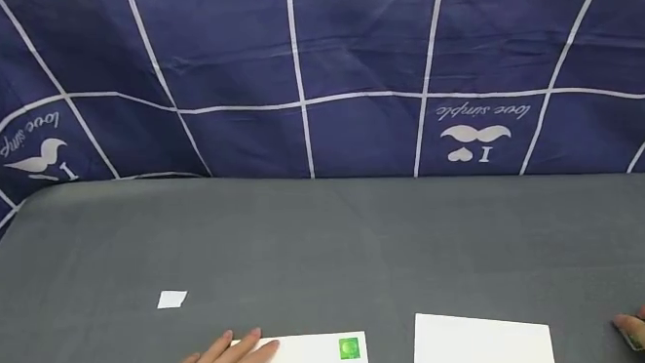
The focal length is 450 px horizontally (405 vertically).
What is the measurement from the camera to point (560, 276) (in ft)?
1.666

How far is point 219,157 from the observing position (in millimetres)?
637

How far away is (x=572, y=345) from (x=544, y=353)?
0.110 feet

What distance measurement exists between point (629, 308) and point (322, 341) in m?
0.347

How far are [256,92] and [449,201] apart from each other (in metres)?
0.298

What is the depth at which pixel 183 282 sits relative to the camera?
0.519 meters

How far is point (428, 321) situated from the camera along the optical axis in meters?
0.464

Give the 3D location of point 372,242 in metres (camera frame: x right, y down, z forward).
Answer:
(0.062, 0.084, 0.556)

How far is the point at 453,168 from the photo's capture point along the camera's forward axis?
0.657 meters

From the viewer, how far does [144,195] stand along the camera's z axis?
2.116ft

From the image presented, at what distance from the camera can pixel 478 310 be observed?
1.545ft

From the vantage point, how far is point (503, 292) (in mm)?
489

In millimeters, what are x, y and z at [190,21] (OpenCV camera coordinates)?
(-133, -177, 496)

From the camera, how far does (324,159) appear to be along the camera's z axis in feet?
2.128

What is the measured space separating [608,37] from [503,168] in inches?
8.35

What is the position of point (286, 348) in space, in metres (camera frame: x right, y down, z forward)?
(-0.038, 0.191, 0.442)
